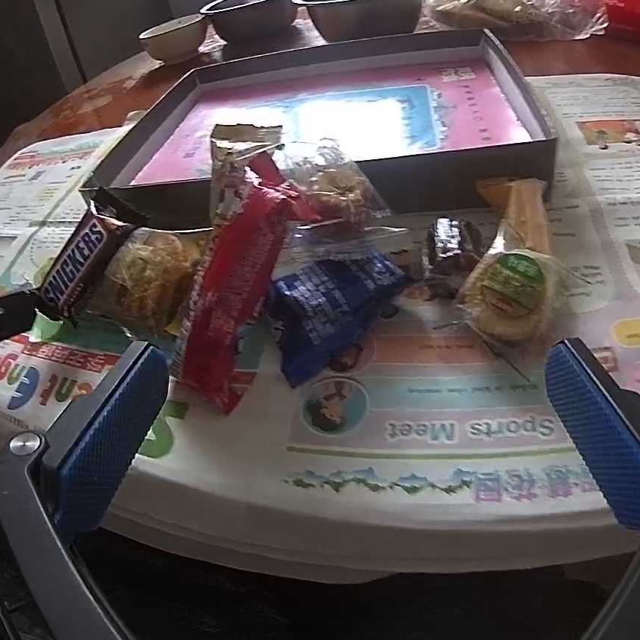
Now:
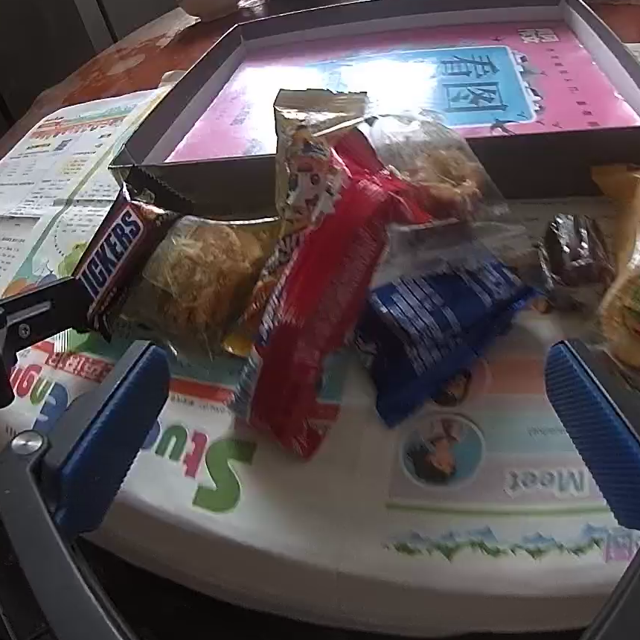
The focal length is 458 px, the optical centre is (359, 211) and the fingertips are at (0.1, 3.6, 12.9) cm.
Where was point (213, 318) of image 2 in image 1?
[159, 306]
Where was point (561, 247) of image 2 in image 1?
[435, 243]
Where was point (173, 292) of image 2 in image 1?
[128, 286]
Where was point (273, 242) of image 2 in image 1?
[206, 245]
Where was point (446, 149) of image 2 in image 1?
[337, 167]
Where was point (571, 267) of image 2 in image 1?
[441, 258]
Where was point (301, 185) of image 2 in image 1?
[227, 198]
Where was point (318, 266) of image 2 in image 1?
[228, 255]
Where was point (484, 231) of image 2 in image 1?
[373, 233]
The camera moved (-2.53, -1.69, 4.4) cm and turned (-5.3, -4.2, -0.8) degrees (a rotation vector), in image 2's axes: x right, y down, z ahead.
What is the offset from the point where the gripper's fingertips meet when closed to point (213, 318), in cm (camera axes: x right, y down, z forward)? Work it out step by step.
In image 1: (159, 306)
Lens distortion: noticeable, but triangulation still works here
Corrected for the turn = (159, 306) rotated by (5.3, 4.2, 0.8) degrees = (199, 258)
Disparity in y = 258 - 318 = -60 px
Pixels from centre = 258 - 211 = 47 px
Depth = (focal length * move down - pixels from centre * move ahead) / disparity = (458 * (-1.69) - 47 * 4.4) / (-60) = (-774.02 - 206.8) / (-60) = -980.82 / (-60) = 16.3 cm
Right of the camera ~ -5.5 cm
Down from the camera ~ 4.0 cm
Offset = (right, down, depth) - fingertips = (-5.5, 4.0, 16.3) - (0.1, 3.6, 12.9) = (-5.6, 0.4, 3.4) cm
Is that point where the fingertips would close? no
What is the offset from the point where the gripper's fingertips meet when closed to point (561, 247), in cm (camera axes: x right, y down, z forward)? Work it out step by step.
In image 1: (435, 243)
Lens distortion: too large to triangulate
Depth ~ 15.7 cm
Right of the camera ~ 7.4 cm
Down from the camera ~ 1.3 cm
Offset = (right, down, depth) - fingertips = (7.4, 1.3, 15.7) - (0.1, 3.6, 12.9) = (7.3, -2.3, 2.8) cm
Is that point where the fingertips would close? no
